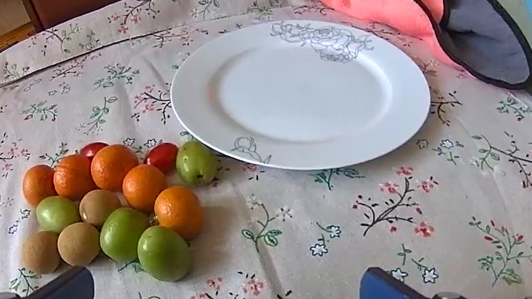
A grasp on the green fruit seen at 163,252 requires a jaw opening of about three centimetres.
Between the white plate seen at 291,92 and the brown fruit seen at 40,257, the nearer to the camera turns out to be the brown fruit.
